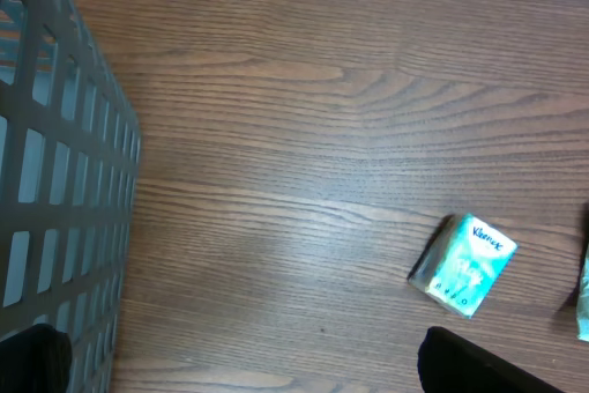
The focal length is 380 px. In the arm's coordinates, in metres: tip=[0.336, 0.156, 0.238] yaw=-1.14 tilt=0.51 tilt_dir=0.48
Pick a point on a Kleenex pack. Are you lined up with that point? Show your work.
Kleenex pack: at (464, 260)
Going straight down, the gripper lands at: (246, 260)
Gap right in the picture: about 0.180 m
Gap up in the picture: about 0.004 m
Picture right, in the arm's axes = (cos(yaw), sin(yaw)) = (cos(-1.14), sin(-1.14)) = (0.418, -0.909)
Picture up, in the arm's axes = (-sin(yaw), cos(yaw)) = (0.909, 0.418)
Move = gap right * picture right + gap up * picture up = 0.180 * (0.418, -0.909) + 0.004 * (0.909, 0.418) = (0.079, -0.162) m
Target = tip + move = (0.336, 0.156) + (0.079, -0.162) = (0.415, -0.006) m
Distance to move = sqrt(0.079^2 + (-0.162)^2) = 0.180 m
Lined up (within 0.02 m)? 0.180 >= 0.02, so no
